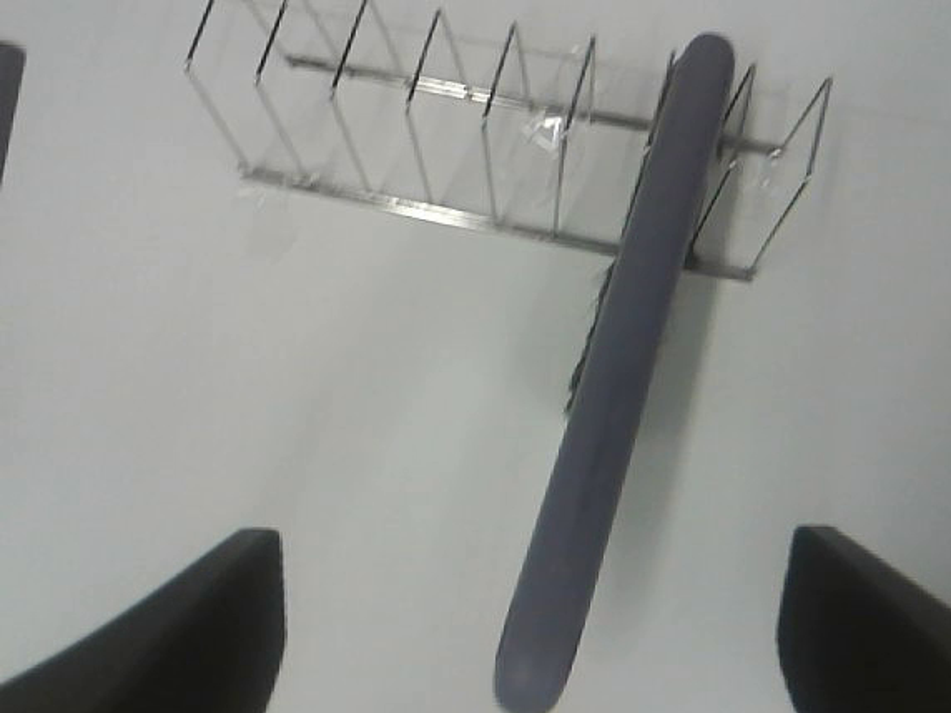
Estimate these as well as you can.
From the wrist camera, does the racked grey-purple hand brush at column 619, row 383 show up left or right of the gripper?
Right
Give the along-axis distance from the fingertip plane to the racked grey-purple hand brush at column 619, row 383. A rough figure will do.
21 centimetres
